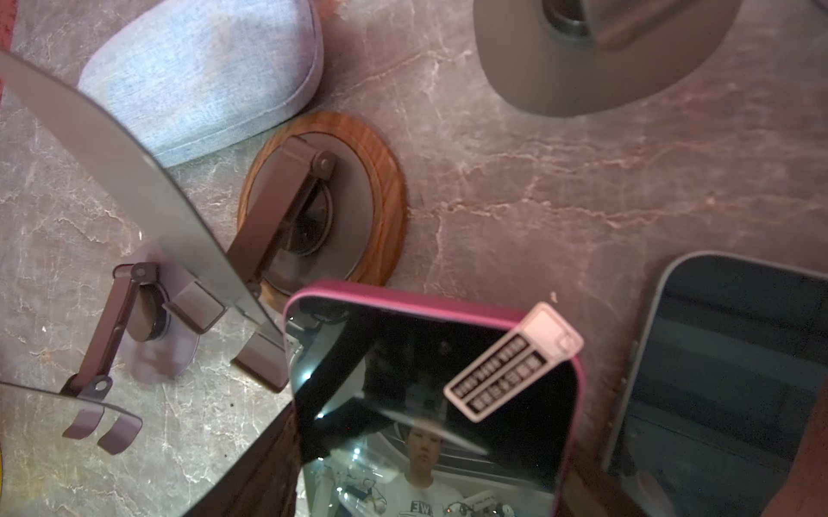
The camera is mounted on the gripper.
Which one is closer to the lens, the grey-rimmed phone or the white barcode sticker, in this image?

The white barcode sticker

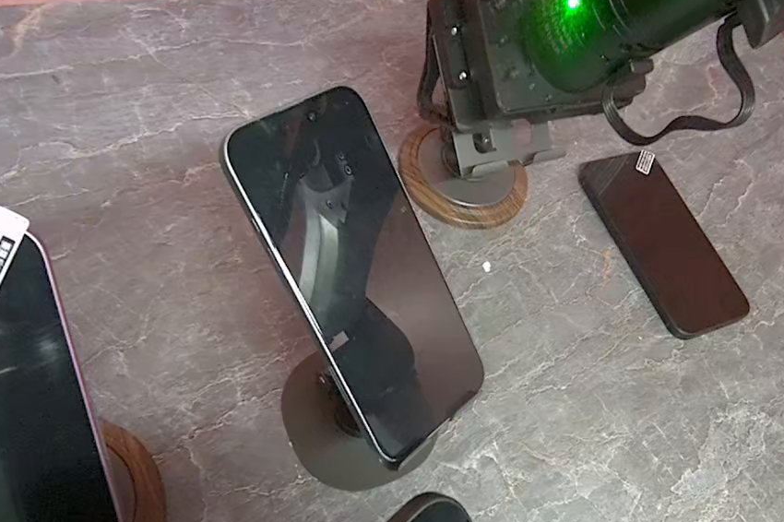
Which one is closer to the lens, the empty wood-rimmed phone stand or the dark phone, in this image?

The dark phone

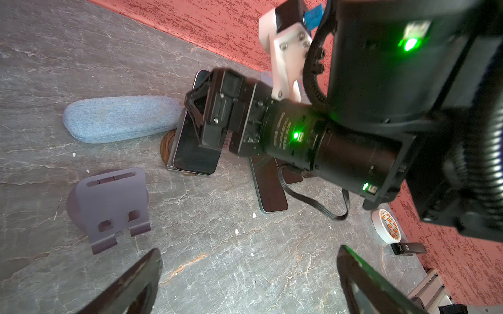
Which one is closer to the lens, the blue-grey fabric case or the unoccupied grey stand, in this image?

The unoccupied grey stand

